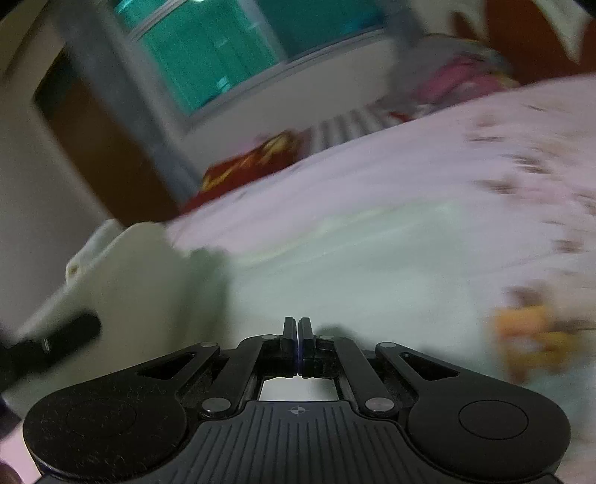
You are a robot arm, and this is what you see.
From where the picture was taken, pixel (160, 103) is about 154.5 cm away.
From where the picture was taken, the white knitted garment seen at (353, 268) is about 21.7 cm away.
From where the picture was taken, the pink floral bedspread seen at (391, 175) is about 28.8 cm away.
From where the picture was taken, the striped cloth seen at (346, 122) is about 135.8 cm away.
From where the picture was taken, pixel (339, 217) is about 27.4 cm away.
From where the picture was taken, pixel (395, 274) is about 19.3 cm away.
